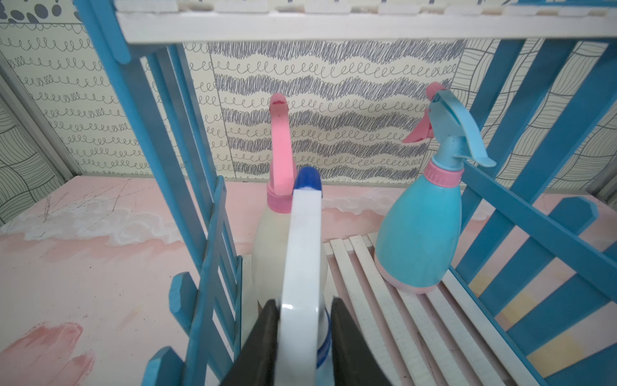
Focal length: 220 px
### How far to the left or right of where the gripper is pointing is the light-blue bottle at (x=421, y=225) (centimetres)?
It comes to 11.8 cm to the right.

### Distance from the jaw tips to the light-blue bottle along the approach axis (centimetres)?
About 11.7 cm along the axis.

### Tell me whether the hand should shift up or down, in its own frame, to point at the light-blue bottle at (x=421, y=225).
It's down.

